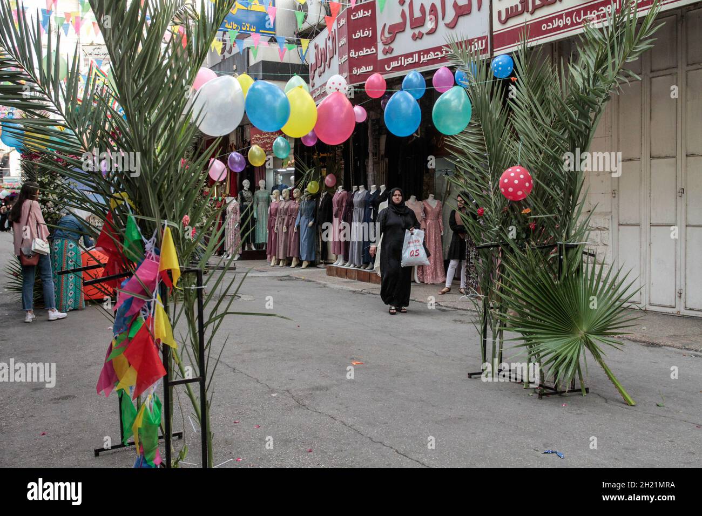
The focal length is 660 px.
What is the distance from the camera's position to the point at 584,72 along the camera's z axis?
17.0 ft

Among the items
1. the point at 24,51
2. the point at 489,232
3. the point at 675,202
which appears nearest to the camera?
the point at 24,51

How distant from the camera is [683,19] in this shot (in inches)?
340

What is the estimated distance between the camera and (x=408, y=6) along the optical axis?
1124 cm

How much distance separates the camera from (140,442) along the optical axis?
3.14 metres

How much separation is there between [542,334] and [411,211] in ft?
18.1

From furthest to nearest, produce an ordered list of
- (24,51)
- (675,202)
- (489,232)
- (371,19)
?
1. (371,19)
2. (675,202)
3. (489,232)
4. (24,51)

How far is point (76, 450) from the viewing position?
169 inches

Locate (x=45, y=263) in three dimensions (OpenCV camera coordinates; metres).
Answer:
(-4.31, 0.07, 9.27)

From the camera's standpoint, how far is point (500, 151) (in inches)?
234

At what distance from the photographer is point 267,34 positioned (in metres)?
16.8

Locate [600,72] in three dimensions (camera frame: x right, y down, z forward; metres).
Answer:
(1.92, -1.44, 5.06)

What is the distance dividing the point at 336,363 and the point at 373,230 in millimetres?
8000

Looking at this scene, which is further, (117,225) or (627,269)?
(627,269)

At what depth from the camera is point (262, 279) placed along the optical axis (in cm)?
1513

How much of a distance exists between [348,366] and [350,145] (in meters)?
9.82

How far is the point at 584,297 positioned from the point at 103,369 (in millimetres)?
3518

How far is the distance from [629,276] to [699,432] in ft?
17.8

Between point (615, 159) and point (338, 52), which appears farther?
point (338, 52)

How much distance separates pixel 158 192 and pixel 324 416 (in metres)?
2.40

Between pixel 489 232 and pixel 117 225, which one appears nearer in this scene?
pixel 117 225

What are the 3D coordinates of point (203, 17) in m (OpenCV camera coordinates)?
(-0.74, -1.21, 3.29)

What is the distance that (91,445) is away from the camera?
14.4 feet
